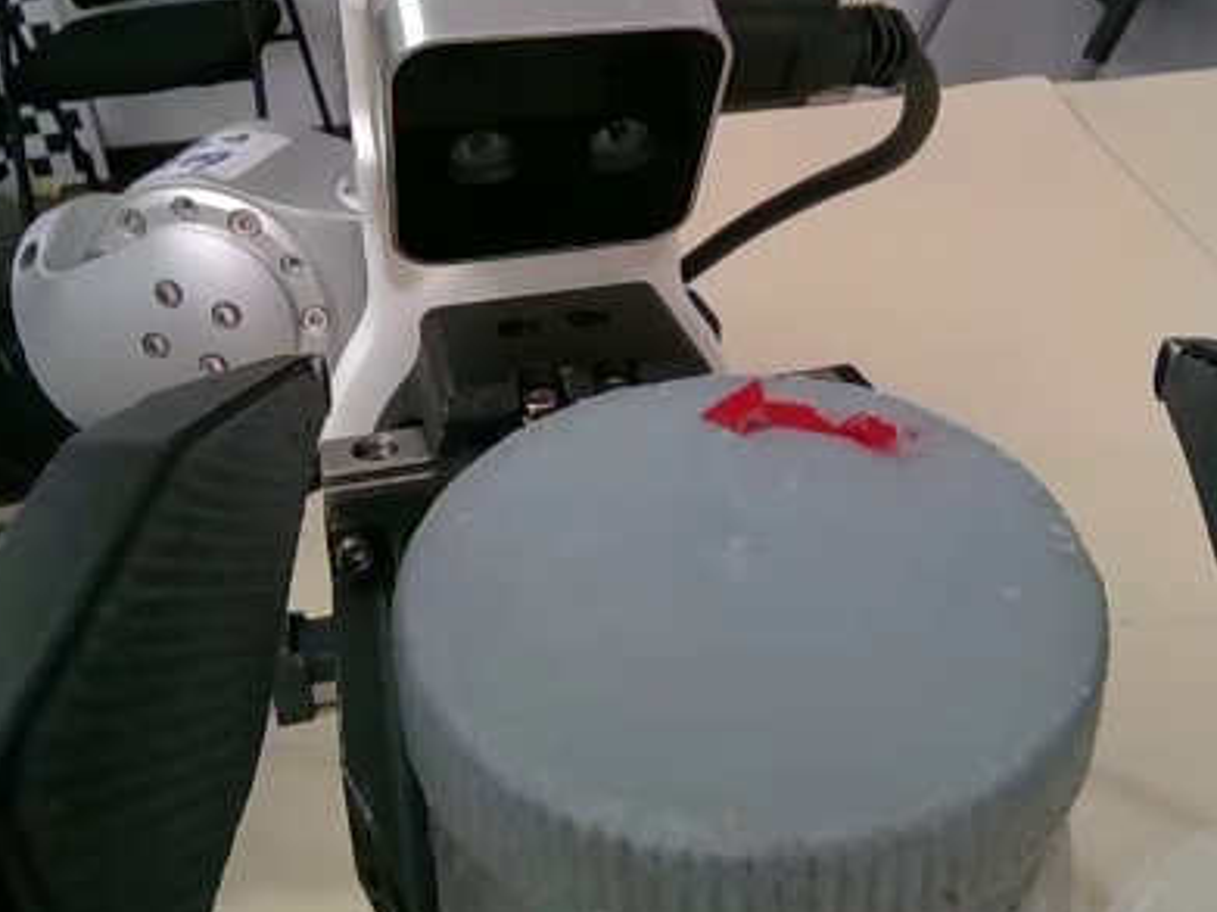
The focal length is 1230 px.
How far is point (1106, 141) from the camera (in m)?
0.630
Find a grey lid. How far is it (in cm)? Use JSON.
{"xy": [751, 689], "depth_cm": 7.5}
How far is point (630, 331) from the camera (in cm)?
17.6
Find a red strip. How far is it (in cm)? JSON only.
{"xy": [745, 409], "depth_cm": 9.7}
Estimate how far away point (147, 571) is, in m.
0.068
